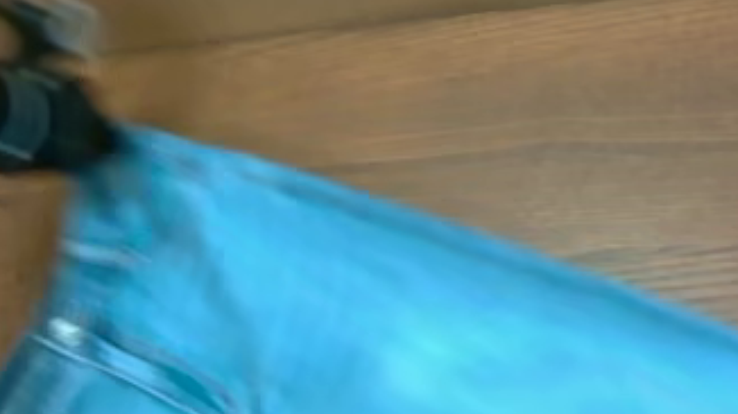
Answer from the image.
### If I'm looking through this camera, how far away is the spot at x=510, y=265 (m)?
Seen from the camera, the spot at x=510, y=265 lies at a depth of 0.577 meters.

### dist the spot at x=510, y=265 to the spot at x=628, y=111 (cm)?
Straight-line distance, the spot at x=510, y=265 to the spot at x=628, y=111: 17.3 centimeters.

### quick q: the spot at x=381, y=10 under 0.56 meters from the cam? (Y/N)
N

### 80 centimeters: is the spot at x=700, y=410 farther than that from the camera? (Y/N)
N

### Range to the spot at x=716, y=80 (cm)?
Looking through the camera, the spot at x=716, y=80 is about 61.7 centimeters away.

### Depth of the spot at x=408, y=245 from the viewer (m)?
The z-distance from the camera to the spot at x=408, y=245 is 0.606 meters.

